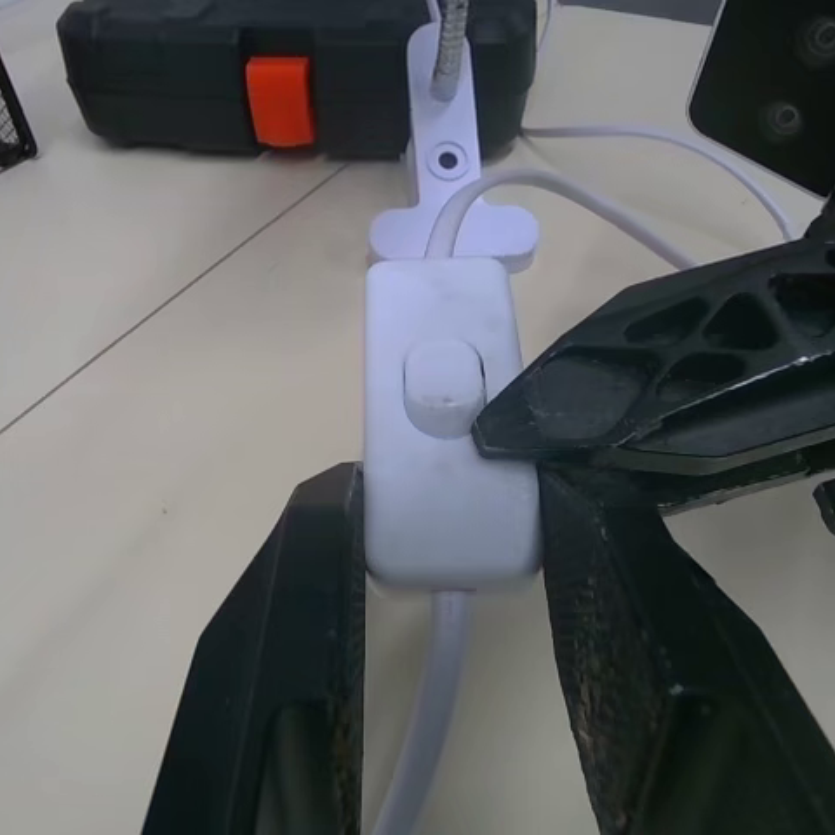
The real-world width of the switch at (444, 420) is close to 1.1 centimetres.
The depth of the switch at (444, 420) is 8.9 centimetres.
